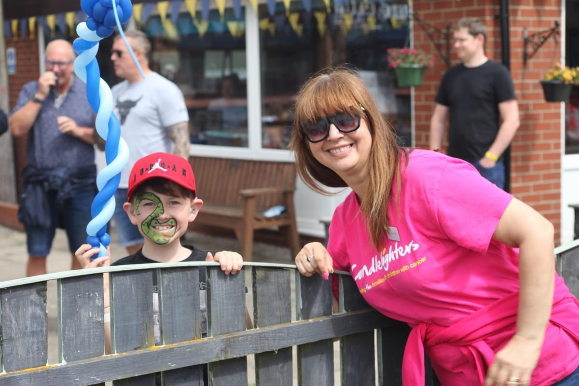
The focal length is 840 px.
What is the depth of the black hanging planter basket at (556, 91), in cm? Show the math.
Edge pixels: (541, 86), (572, 86)
True size ~ 23.1 cm
Size in the image = 572 - 541 = 31 px
Distance = focal length * true size / size in the image = 840 * 23.1 / 31 = 625.9 cm
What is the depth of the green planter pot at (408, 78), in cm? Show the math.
Edge pixels: (394, 68), (425, 68)
True size ~ 24.6 cm
Size in the image = 425 - 394 = 31 px
Distance = focal length * true size / size in the image = 840 * 24.6 / 31 = 666.6 cm
